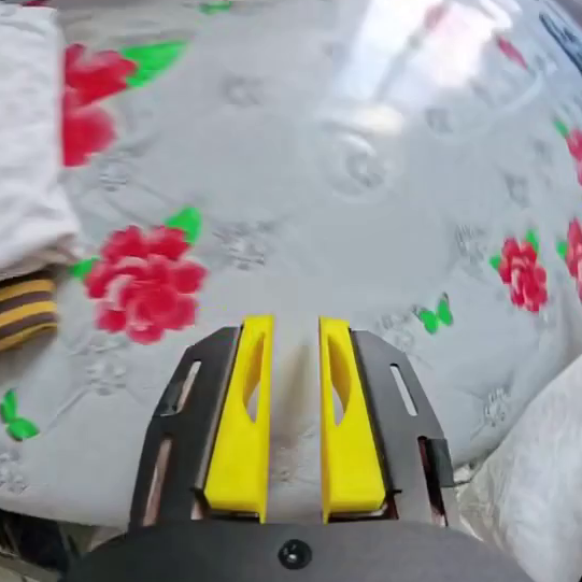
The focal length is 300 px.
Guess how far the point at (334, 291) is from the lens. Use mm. 227 mm
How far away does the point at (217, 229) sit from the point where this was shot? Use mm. 221 mm
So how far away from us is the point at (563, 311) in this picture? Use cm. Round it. 28 cm
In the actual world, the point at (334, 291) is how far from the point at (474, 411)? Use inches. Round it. 7 in
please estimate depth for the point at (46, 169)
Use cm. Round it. 17 cm
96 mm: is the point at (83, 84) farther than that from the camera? Yes
